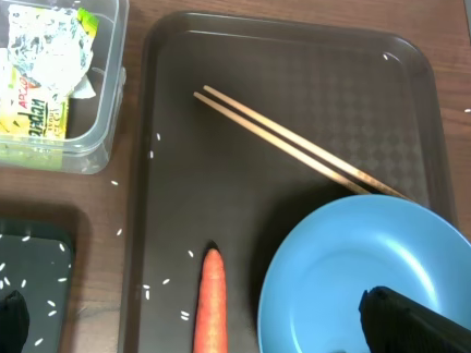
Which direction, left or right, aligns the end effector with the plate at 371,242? Right
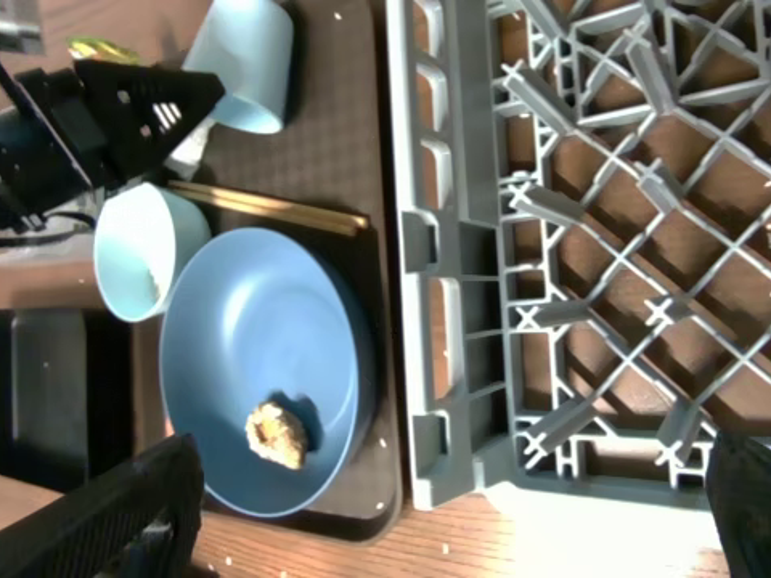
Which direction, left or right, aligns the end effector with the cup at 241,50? Left
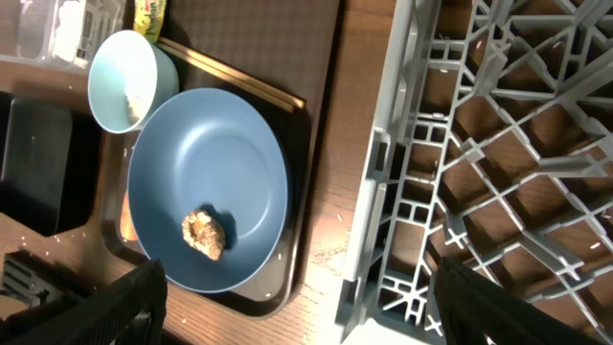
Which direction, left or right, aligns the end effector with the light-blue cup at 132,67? Left
